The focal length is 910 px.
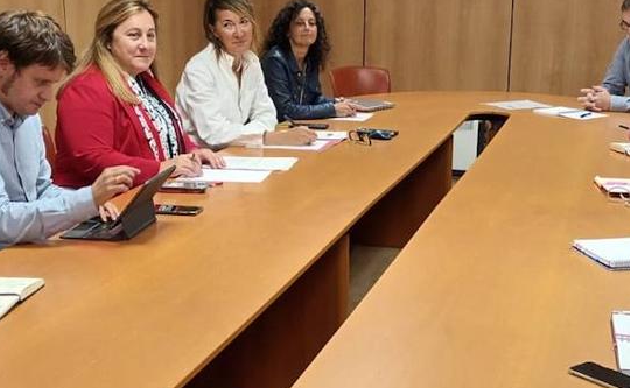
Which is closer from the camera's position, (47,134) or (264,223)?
(264,223)

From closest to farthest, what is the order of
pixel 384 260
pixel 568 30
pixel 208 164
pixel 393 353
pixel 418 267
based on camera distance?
pixel 393 353, pixel 418 267, pixel 208 164, pixel 384 260, pixel 568 30

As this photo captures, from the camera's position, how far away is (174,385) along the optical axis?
1762 millimetres

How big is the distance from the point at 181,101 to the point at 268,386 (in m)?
1.43

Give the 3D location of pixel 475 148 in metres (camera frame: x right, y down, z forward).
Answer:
(1.23, -0.35, 6.90)

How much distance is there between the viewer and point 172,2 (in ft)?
20.9

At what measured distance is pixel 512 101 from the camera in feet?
18.0

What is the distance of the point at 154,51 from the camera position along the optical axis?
3.53 metres

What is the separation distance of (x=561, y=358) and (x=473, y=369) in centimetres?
20

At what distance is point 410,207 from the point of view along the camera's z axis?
5.15 meters

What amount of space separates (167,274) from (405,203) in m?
2.94

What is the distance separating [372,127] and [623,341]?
274 cm

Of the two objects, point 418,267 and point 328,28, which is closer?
point 418,267

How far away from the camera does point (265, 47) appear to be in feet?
16.2

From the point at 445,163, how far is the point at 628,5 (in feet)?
4.66

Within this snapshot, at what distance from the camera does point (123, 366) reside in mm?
1840

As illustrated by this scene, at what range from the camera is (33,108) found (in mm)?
2811

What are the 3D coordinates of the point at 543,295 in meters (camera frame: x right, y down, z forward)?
(0.57, 0.25, 2.25)

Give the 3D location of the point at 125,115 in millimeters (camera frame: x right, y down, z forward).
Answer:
(-700, -292, 3446)

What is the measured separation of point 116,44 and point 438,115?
2.11 m

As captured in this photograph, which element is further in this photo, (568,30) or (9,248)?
(568,30)

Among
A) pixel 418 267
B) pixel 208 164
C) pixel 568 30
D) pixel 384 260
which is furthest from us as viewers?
pixel 568 30

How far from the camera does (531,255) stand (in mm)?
2555
